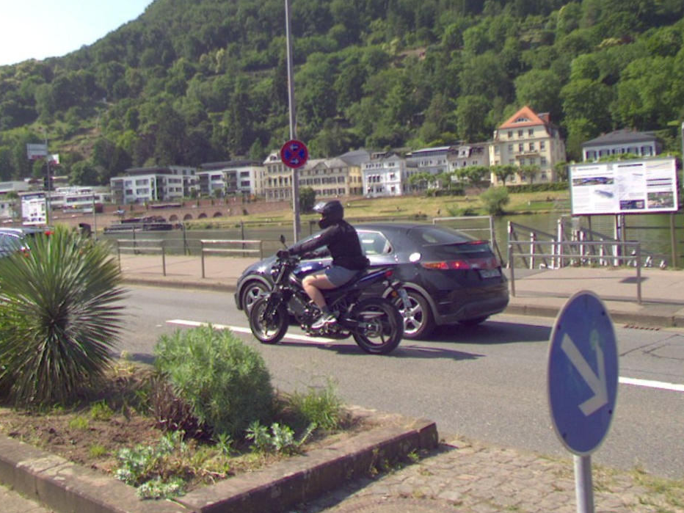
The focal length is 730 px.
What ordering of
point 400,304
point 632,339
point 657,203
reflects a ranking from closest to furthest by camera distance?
point 400,304 < point 632,339 < point 657,203

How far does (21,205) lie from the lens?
2921 cm

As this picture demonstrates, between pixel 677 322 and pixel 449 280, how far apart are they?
3.98 meters

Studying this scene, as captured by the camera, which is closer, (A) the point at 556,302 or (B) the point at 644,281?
(A) the point at 556,302

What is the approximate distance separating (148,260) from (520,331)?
17300mm

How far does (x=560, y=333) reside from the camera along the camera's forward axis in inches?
385

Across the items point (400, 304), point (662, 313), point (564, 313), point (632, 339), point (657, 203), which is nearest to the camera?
point (400, 304)

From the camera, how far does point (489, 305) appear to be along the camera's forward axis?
9.27m

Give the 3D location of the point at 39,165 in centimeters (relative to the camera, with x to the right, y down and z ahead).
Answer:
(-1191, -346, 2762)

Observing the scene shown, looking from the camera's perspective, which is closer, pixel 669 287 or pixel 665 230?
pixel 669 287

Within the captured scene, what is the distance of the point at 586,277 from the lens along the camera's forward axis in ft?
46.7

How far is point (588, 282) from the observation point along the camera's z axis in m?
13.8

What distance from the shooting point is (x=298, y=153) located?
49.1 feet

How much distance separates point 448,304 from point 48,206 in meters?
23.9

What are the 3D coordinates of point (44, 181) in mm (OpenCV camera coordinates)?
(-11788, -2853, 27850)

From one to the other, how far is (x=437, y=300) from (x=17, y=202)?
25934 mm

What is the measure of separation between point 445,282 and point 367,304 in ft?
2.91

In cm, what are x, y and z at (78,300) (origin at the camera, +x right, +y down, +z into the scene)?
(-560, 92, 1519)

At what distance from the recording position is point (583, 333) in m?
9.82

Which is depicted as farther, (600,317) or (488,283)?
(600,317)

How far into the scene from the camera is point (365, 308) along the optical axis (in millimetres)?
8258

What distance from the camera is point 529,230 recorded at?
1772 cm

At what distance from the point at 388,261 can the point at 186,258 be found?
1629 centimetres
